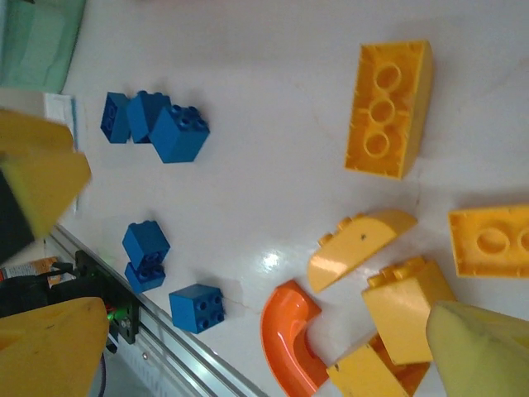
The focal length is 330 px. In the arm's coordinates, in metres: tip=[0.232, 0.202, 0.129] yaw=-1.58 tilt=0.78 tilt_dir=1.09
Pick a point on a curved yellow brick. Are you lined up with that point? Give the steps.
Curved yellow brick: at (360, 236)
Where the gripper would land if lowered straight down: (385, 248)
Gap right in the picture ≈ -0.012 m
Gap up in the picture ≈ 0.005 m
Picture right, in the arm's axes = (cos(yaw), sin(yaw)) = (cos(-1.58), sin(-1.58)) = (-0.009, -1.000)
Picture up, in the arm's axes = (-sin(yaw), cos(yaw)) = (1.000, -0.009)
Move = gap right × picture right + gap up × picture up = -0.012 × (-0.009, -1.000) + 0.005 × (1.000, -0.009) = (0.005, 0.012) m
Target = tip + move = (0.232, 0.202) + (0.005, 0.012) = (0.237, 0.214) m
Distance to move = √(0.005² + 0.012²) = 0.013 m
Lined up (within 0.02 m)? 0.013 < 0.02, so yes
